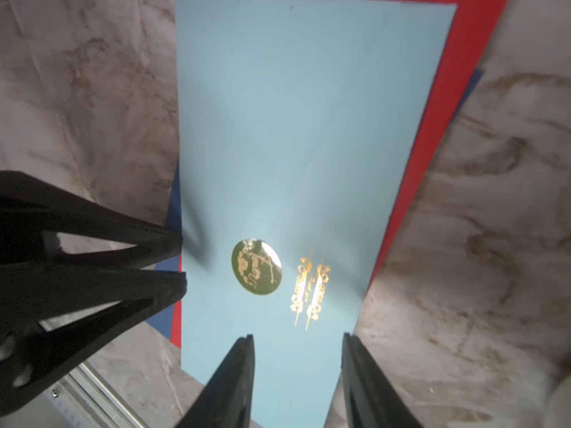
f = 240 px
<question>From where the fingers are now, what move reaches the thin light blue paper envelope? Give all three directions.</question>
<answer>right: 0.002 m, up: 0.089 m, forward: 0.049 m</answer>
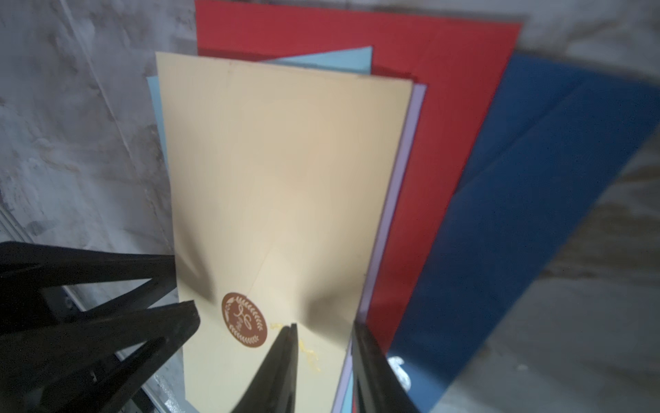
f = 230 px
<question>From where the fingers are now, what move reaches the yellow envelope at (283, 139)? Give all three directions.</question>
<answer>left: 0.016 m, up: 0.070 m, forward: 0.022 m</answer>
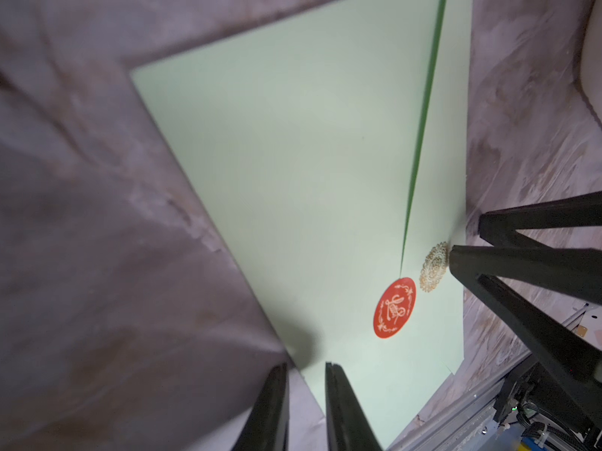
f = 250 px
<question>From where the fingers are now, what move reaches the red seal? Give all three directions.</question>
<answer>right: 0.043 m, up: 0.003 m, forward: 0.033 m</answer>
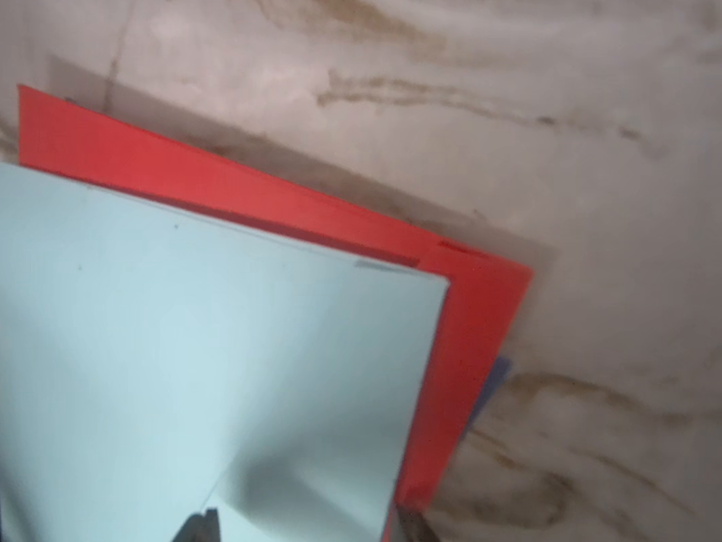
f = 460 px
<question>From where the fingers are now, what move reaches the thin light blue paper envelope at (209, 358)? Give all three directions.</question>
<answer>left: 0.022 m, up: 0.028 m, forward: 0.019 m</answer>
